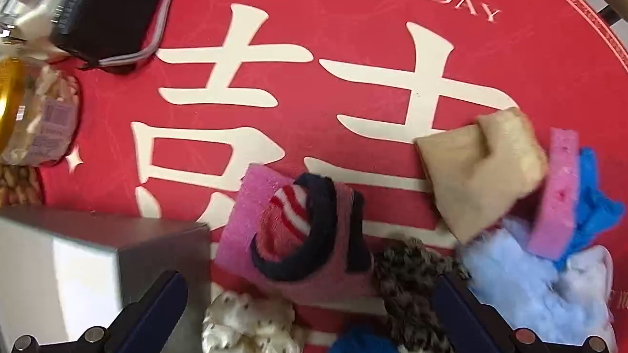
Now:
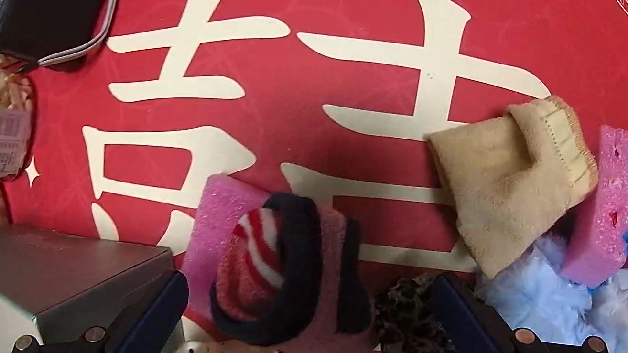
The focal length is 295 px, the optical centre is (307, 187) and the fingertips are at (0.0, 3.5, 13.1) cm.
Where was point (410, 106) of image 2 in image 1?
[402, 117]
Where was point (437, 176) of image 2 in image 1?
[422, 170]
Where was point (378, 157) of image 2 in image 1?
[377, 155]
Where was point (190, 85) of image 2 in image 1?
[233, 94]
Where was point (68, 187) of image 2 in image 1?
[113, 172]
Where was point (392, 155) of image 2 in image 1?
[388, 153]
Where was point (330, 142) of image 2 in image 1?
[341, 143]
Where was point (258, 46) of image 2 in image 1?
[288, 67]
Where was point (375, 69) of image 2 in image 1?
[377, 89]
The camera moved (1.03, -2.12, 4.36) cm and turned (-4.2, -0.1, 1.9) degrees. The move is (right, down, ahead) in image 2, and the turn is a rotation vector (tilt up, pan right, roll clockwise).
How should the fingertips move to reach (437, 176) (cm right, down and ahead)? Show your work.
Match in image 1: (422, 170)
Lens distortion: small
Corrected for the turn = (422, 170) rotated by (4.2, 0.1, -1.9) degrees = (422, 144)
Disparity in y = 144 - 176 = -32 px
Pixels from centre = 144 - 187 = -43 px
Depth = (focal length × move down - pixels from centre × move ahead) / disparity = (295 × (-2.12) - (-43) × 4.36) / (-32) = (-625.4 - (-187.48)) / (-32) = -437.92 / (-32) = 13.7 cm
Right of the camera ≈ 6.4 cm
Down from the camera ≈ -0.5 cm
From the fingertips = (right, down, depth) - fingertips = (6.4, -0.5, 13.7) - (0.0, 3.5, 13.1) = (6.4, -4.0, 0.6) cm
Is that point where the fingertips would close? no
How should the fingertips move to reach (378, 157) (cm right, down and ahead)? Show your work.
Match in image 1: (377, 155)
Lens distortion: small
Corrected for the turn = (377, 155) rotated by (4.2, 0.1, -1.9) degrees = (377, 131)
Disparity in y = 131 - 157 = -26 px
Pixels from centre = 131 - 187 = -56 px
Depth = (focal length × move down - pixels from centre × move ahead) / disparity = (295 × (-2.12) - (-56) × 4.36) / (-26) = (-625.4 - (-244.16)) / (-26) = -381.24 / (-26) = 14.7 cm
Right of the camera = (x - centre x) × depth / focal length = (378 - 307) × 14.7 / 295 = 3.5 cm
Down from the camera = (y - centre y) × depth / focal length = (157 - 187) × 14.7 / 295 = -1.5 cm
From the fingertips = (right, down, depth) - fingertips = (3.5, -1.5, 14.7) - (0.0, 3.5, 13.1) = (3.5, -5.0, 1.6) cm
Is that point where the fingertips would close? no
